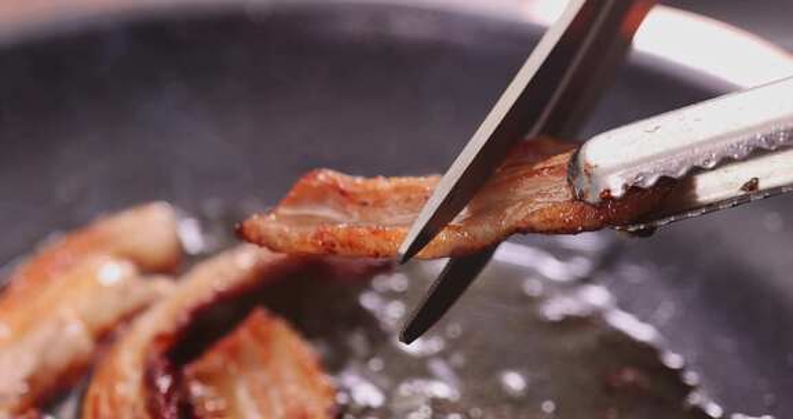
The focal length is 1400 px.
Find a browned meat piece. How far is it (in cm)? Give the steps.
Location: (404, 197)
Endpoints: (238, 230), (664, 189)
Size in pixels = √((664 − 238)² + (230 − 189)²) = 428 px
Actual size ≈ 12.0 cm
Distance = focal length × actual size / size in pixels = 1400 × 12.0 / 428 = 39.3 cm
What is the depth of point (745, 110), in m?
0.340
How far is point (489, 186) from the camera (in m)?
0.386
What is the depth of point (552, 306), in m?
0.514
